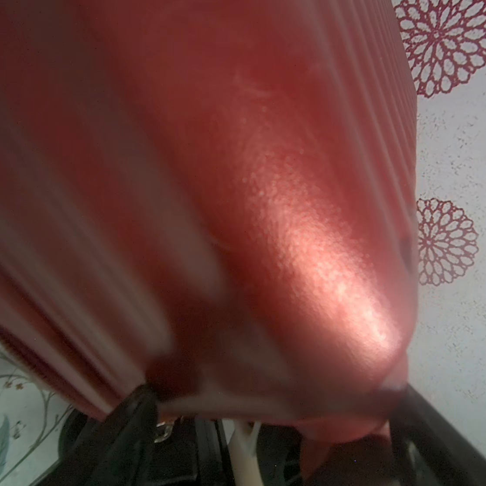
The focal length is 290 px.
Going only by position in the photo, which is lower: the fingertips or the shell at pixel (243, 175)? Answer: In the photo, the fingertips appear lower than the shell at pixel (243, 175).
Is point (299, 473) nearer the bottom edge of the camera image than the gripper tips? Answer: Yes.
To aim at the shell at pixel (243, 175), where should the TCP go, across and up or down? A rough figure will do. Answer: 1 centimetre to the left and 7 centimetres up to line up with the shell at pixel (243, 175).
